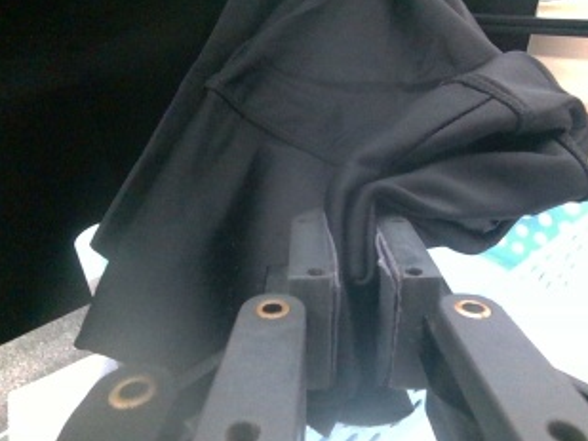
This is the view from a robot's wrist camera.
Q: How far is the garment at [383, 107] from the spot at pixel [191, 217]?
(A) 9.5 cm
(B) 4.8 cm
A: A
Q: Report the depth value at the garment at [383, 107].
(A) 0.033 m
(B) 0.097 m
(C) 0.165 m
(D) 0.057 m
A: C
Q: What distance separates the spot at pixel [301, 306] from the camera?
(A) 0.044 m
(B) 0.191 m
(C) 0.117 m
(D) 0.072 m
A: D
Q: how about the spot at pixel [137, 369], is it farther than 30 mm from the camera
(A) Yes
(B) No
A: A
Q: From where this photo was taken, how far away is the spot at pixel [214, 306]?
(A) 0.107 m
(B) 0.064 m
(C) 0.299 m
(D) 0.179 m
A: D
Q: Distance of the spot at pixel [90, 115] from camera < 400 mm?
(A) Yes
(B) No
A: B
